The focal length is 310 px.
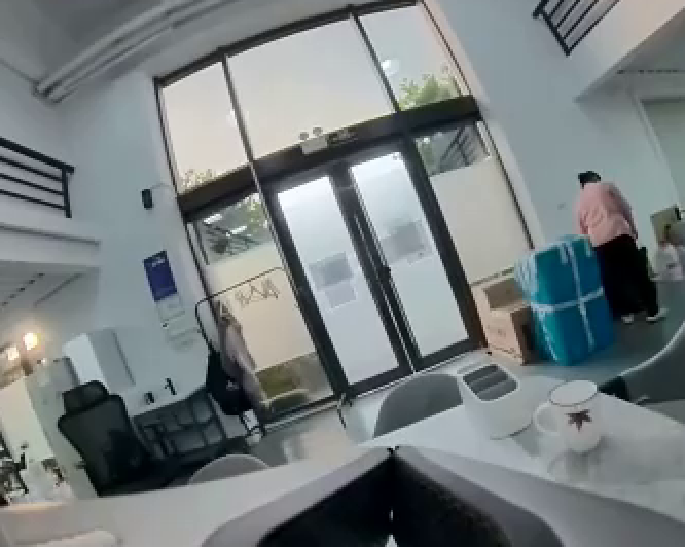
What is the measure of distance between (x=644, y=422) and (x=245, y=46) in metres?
4.437

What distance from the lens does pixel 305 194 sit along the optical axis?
122.85 inches

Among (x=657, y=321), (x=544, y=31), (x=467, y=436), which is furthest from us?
(x=544, y=31)

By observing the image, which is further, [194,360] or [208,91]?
[208,91]

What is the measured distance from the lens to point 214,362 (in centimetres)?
266.9

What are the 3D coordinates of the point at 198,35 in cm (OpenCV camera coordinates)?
(-167.5, -262.5, 295.8)

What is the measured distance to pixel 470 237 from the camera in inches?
116.43

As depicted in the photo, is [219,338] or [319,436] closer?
[319,436]

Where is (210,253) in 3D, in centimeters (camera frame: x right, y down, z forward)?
(-136.9, -21.0, 319.5)

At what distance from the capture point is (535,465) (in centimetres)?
33.0

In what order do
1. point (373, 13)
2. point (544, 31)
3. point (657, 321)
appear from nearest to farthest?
point (657, 321)
point (544, 31)
point (373, 13)

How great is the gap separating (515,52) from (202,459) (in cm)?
505.7

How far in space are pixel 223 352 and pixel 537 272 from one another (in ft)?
8.578

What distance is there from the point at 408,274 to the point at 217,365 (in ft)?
6.462

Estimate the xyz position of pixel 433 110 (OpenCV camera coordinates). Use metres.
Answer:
(0.892, -1.725, 2.966)

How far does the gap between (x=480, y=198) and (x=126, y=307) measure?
147.75 inches

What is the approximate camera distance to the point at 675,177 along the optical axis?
2412 millimetres

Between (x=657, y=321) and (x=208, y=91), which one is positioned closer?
(x=657, y=321)

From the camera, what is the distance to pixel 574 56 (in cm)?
236.7

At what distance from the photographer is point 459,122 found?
2.995 meters

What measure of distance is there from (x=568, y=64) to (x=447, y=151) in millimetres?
1740

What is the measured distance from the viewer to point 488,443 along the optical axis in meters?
0.436

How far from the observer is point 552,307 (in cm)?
178.0
